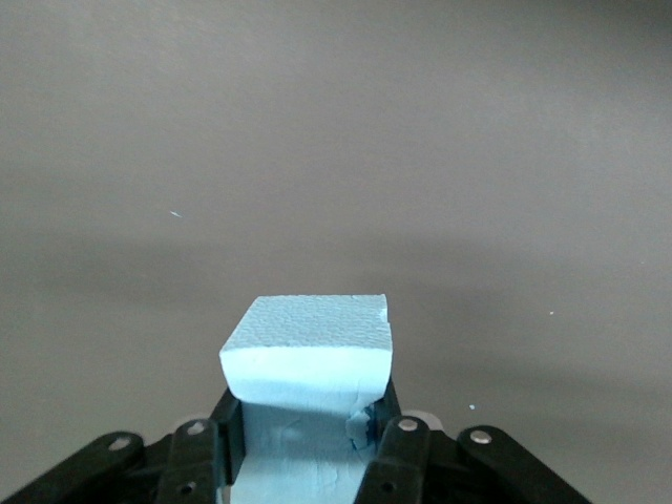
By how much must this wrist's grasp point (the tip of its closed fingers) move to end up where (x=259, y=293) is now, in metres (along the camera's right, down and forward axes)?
(-0.076, -0.022, 0.281)

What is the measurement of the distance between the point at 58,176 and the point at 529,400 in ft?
1.916

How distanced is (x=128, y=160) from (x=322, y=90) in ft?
0.663

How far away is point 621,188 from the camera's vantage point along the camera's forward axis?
0.425 meters

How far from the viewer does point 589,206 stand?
0.430m

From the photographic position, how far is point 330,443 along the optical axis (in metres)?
0.128

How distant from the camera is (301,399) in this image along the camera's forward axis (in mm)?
126

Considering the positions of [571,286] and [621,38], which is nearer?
[621,38]

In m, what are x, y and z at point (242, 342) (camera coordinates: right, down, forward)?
(-0.030, 0.027, 0.128)

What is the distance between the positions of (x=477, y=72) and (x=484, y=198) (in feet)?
0.403

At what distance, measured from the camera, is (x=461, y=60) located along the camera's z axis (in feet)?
1.256

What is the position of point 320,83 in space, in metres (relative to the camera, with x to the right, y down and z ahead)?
(-0.018, -0.164, 0.384)

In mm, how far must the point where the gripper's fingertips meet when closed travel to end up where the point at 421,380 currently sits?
350

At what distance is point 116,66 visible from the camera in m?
0.373

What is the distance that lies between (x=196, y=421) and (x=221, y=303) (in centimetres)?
34.0

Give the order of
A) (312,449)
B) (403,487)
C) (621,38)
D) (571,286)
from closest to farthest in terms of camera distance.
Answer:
(403,487), (312,449), (621,38), (571,286)

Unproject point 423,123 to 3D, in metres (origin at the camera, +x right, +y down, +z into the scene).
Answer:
(0.083, -0.131, 0.398)

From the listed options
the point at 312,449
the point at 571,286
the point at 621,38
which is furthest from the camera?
the point at 571,286

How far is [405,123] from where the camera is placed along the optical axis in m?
0.398

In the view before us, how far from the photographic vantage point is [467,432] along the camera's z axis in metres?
0.114

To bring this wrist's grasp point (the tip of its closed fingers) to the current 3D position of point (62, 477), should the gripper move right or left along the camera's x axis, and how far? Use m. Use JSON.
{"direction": "left", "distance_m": 0.055}

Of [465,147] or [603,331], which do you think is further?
[603,331]

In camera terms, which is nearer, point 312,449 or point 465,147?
point 312,449

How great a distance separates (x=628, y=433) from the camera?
0.522 meters

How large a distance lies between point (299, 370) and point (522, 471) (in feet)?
0.211

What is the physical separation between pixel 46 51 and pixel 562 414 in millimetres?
684

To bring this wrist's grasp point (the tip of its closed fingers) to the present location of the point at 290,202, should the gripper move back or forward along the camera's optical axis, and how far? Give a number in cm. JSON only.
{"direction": "forward", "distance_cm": 25.3}
